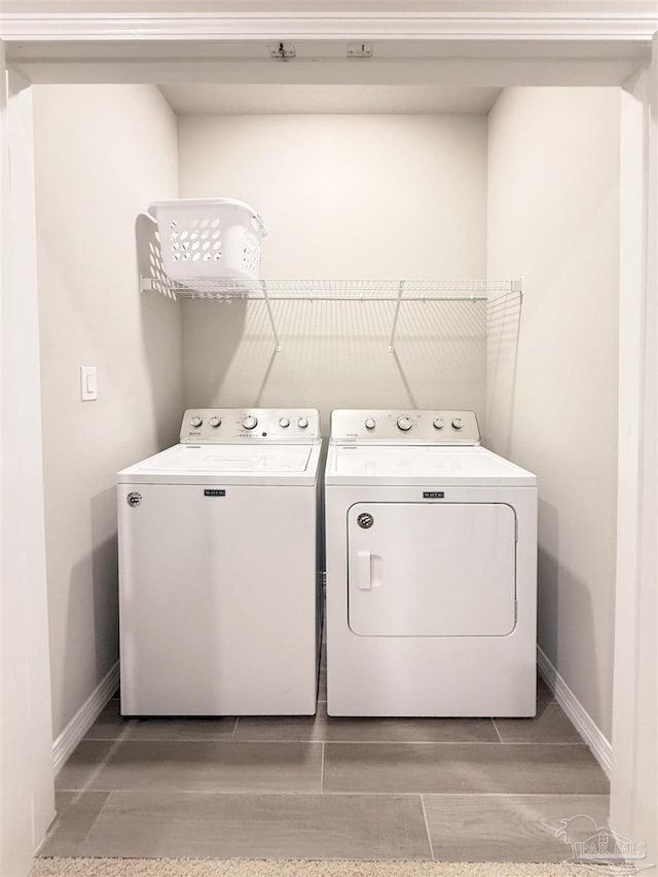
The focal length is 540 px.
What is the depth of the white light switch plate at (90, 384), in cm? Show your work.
Opposite edges: (88, 365), (89, 402)
Actual span ≈ 11.9 cm
Span in the image = √((89 − 88)² + (402 − 365)²) = 37 px
Distance from the camera = focal length × actual span / span in the image = 540 × 11.9 / 37 = 173.7 cm
